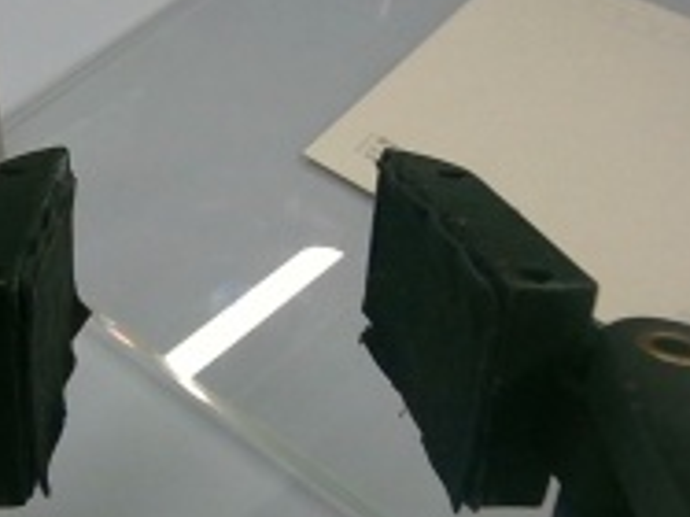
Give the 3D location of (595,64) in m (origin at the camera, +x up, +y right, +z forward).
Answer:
(0.058, 0.073, 0.261)

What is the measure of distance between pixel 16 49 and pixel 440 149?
126mm

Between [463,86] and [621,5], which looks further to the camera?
[621,5]

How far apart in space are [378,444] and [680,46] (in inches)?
6.99

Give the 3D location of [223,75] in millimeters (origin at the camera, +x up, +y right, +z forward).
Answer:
(53, -36, 231)

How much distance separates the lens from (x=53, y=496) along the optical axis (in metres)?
0.14

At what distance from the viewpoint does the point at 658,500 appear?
0.07 m

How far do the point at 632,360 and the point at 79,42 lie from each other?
0.654ft

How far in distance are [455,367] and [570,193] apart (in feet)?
0.46

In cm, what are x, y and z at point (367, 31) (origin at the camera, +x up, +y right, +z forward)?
(7.1, 0.6, 25.5)

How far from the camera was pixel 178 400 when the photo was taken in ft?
0.53

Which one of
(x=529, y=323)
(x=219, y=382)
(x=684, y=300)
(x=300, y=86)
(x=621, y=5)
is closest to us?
(x=529, y=323)

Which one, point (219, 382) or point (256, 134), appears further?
point (256, 134)

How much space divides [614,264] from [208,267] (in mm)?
97

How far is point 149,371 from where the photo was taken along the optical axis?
0.16m

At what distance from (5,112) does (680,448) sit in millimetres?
190

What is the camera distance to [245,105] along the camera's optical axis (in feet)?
0.74

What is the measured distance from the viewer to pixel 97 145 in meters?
0.20

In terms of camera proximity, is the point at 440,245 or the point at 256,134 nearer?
the point at 440,245

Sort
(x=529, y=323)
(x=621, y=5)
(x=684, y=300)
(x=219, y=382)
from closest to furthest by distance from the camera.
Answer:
(x=529, y=323), (x=219, y=382), (x=684, y=300), (x=621, y=5)

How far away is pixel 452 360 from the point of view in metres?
0.09

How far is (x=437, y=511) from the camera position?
15.8 centimetres

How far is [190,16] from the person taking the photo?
9.73 inches
